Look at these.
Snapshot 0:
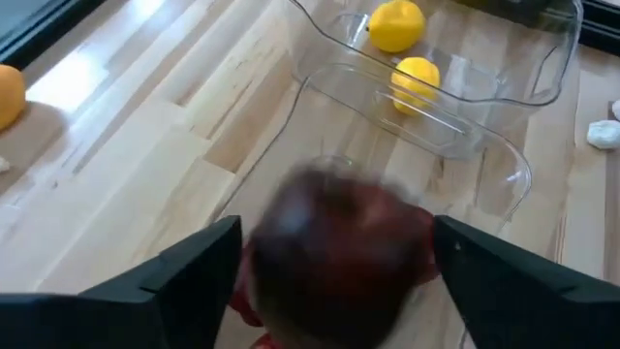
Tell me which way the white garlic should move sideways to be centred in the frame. left
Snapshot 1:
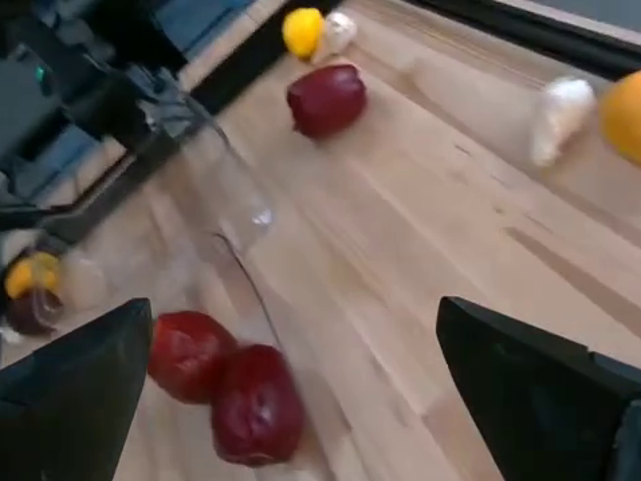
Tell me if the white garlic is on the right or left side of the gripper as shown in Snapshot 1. right
